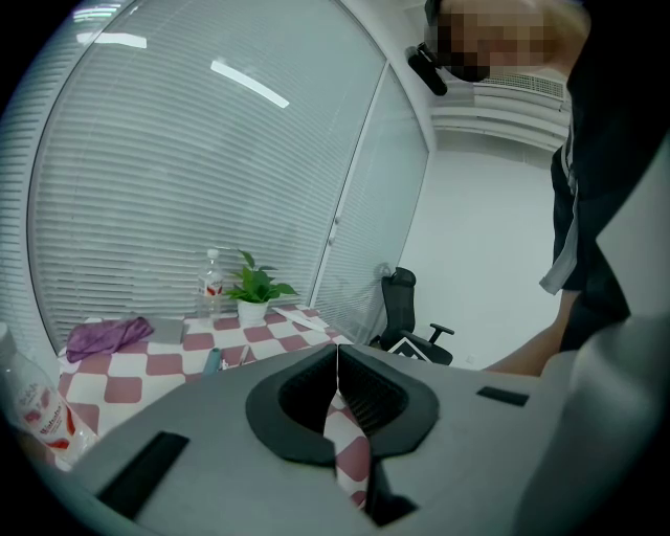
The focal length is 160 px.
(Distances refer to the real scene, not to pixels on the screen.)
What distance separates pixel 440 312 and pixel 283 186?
174.6 centimetres

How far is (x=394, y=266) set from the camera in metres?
1.63

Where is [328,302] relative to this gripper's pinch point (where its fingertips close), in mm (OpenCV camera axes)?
(-58, 166, 842)

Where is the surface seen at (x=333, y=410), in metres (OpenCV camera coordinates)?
(-0.007, 0.318, 0.276)

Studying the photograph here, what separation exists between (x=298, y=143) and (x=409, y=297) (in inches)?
63.33

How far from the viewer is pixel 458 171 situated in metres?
1.41

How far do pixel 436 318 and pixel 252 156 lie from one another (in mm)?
1903

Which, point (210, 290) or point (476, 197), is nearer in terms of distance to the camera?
point (210, 290)

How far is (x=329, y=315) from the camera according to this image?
1.00 m

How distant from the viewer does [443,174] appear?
1499 mm

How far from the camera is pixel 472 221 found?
131.8 cm

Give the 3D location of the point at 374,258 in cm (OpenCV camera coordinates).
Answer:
(30.0, -6.6, 123.3)

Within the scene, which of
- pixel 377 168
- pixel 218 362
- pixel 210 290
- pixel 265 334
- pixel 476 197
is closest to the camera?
pixel 218 362

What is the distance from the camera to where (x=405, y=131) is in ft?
3.37

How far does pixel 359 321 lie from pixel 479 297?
4.057ft

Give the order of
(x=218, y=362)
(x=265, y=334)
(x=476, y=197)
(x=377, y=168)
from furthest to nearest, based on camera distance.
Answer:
(x=476, y=197) > (x=377, y=168) > (x=265, y=334) > (x=218, y=362)

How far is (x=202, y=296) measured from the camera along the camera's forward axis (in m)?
0.36

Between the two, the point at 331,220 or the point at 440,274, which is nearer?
the point at 331,220

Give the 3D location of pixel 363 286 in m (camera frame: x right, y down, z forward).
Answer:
(0.220, 0.161, 1.252)

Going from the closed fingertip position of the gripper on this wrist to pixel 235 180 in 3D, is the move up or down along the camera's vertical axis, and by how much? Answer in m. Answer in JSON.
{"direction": "up", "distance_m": 0.321}

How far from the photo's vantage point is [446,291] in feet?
4.68

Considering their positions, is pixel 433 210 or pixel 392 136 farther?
pixel 433 210

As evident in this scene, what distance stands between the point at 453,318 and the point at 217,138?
2.07 m

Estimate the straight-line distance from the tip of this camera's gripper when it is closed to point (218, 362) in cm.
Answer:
36.4

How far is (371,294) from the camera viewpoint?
141.1 cm

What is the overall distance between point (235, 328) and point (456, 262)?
6.036 ft

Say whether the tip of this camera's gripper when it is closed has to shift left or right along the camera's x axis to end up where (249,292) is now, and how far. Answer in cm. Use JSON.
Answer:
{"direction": "left", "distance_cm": 26.0}
